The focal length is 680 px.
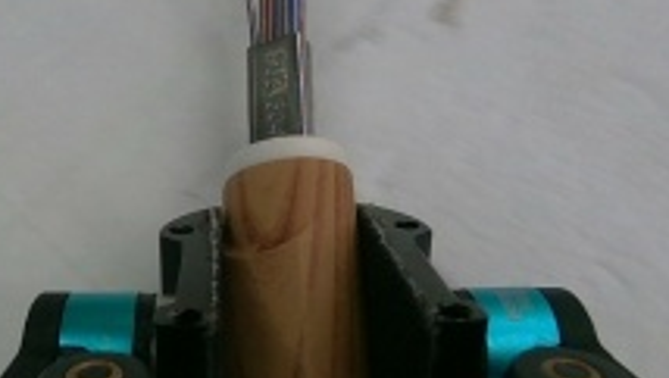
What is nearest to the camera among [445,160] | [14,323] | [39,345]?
[39,345]

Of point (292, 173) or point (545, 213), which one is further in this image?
point (545, 213)

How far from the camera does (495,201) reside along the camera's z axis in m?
0.124

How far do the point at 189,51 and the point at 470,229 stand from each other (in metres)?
0.063

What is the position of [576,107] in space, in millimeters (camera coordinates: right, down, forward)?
(43, -14, 134)

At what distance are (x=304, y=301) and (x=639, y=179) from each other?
0.074 metres

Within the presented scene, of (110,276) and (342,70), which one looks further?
(342,70)

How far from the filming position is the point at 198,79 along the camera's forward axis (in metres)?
0.131

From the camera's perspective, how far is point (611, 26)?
14.4 centimetres

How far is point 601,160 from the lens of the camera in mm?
130

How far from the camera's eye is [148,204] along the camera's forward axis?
11.8cm

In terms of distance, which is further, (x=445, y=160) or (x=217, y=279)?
(x=445, y=160)

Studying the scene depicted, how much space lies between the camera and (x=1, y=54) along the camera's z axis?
0.425ft

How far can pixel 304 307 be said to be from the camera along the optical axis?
8.1cm

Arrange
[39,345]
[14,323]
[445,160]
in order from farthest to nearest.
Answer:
[445,160] → [14,323] → [39,345]

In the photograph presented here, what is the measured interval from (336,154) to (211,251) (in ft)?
0.072

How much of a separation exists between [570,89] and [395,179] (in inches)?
1.51

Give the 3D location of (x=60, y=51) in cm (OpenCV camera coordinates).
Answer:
(-5.5, -2.8, 13.1)

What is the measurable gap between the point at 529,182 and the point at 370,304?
0.053 meters

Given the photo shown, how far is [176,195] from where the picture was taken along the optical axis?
11.9 cm

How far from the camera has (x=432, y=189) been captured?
0.124 metres

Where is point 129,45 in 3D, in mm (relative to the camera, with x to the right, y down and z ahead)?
(-41, -29, 133)
